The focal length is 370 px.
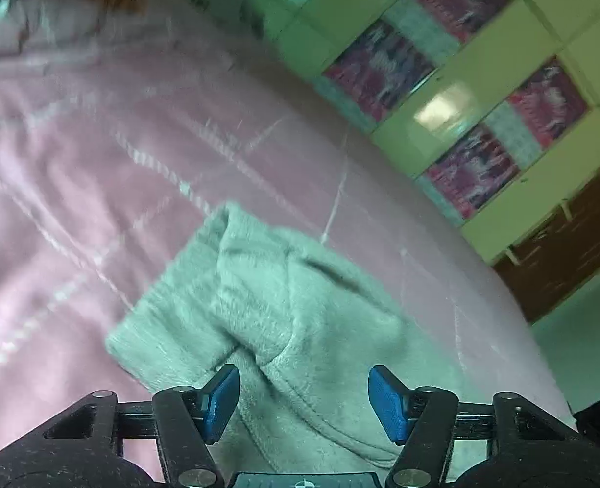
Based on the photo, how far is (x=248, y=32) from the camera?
990 millimetres

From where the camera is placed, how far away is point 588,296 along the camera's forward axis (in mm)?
2140

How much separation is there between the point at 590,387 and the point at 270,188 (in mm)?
2500

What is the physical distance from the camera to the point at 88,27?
1.238 ft

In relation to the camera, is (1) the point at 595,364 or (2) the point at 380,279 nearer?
(2) the point at 380,279

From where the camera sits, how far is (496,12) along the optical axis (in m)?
1.33

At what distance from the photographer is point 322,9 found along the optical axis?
145.3 centimetres

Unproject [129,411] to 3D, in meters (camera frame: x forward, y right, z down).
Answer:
(0.083, -0.046, 0.044)

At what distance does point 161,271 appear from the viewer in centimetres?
23.0

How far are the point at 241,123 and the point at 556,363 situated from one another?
8.575ft

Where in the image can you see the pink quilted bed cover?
(60, 151)

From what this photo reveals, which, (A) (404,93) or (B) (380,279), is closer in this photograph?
(B) (380,279)

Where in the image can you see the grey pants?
(284, 317)

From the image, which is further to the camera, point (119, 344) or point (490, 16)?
point (490, 16)

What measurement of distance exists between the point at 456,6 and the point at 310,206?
1.58 m

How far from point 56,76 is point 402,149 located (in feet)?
5.46

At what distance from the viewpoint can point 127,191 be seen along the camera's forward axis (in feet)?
0.85

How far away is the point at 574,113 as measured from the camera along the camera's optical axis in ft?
4.83

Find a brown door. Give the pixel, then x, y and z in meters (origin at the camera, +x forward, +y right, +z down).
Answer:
(589, 240), at (1.934, 1.974, -0.080)

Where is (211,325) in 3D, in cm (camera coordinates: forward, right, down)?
(19.3, -4.8, 4.4)
